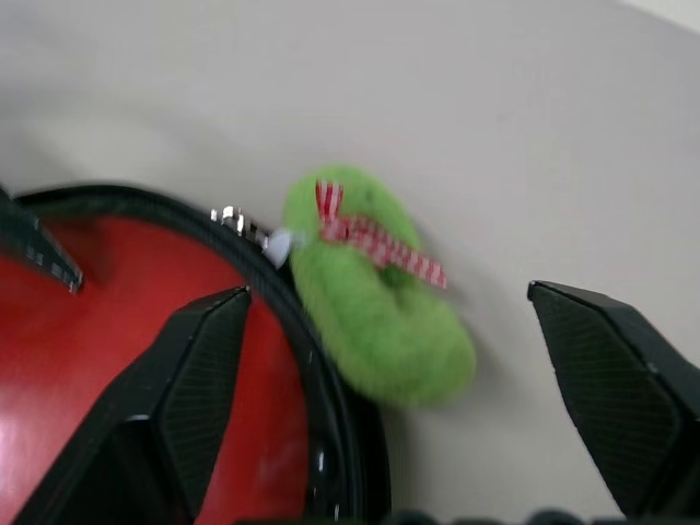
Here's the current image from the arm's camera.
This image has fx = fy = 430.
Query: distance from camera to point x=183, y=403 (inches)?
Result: 2.6 in.
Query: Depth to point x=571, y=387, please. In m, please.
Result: 0.087 m.
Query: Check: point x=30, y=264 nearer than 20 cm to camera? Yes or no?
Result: Yes.
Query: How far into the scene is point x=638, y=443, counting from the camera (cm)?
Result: 6.6 cm.
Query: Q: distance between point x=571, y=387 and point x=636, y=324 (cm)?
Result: 2.0 cm.
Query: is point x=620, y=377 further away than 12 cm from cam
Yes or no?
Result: No.
